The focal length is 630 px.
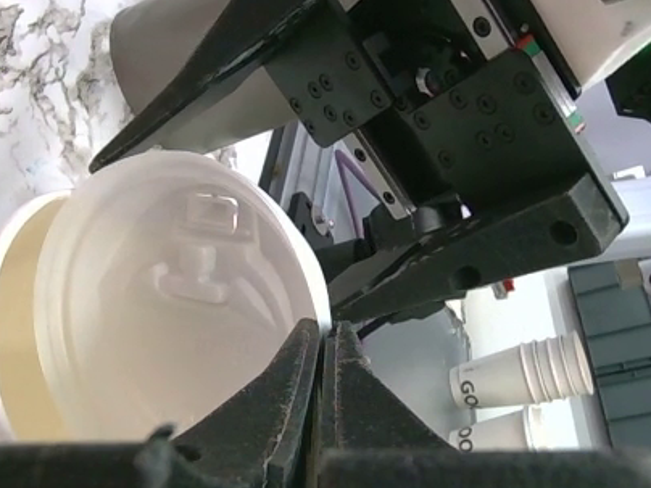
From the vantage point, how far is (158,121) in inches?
7.60

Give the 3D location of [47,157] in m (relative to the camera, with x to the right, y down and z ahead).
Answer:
(-0.138, -0.043, 0.319)

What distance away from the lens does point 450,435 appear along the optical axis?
2.694ft

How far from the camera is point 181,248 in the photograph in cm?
17.2

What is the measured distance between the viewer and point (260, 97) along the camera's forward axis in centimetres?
38.4

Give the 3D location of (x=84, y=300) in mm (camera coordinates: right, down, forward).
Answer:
(-67, 16, 178)

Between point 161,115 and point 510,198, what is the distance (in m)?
0.109

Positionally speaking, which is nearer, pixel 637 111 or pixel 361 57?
pixel 361 57

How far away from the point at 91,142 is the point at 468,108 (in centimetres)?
23.7

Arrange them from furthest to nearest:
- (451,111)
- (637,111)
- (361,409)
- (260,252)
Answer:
(637,111)
(451,111)
(260,252)
(361,409)

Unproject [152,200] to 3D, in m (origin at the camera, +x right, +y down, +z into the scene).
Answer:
(-0.046, -0.012, 0.170)

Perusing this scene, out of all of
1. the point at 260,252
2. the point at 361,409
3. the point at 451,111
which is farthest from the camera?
the point at 451,111

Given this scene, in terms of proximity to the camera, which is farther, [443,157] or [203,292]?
[443,157]

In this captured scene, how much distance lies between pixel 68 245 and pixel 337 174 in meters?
0.542

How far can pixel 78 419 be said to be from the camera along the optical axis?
177 mm

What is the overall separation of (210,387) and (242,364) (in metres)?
0.012

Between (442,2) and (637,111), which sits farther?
(637,111)

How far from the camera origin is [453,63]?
19.7 cm

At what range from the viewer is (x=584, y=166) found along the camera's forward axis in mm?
172

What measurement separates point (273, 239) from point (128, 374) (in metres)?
0.060

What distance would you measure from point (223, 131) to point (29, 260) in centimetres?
23.9

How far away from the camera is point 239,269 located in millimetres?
168

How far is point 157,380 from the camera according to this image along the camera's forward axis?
0.179 metres
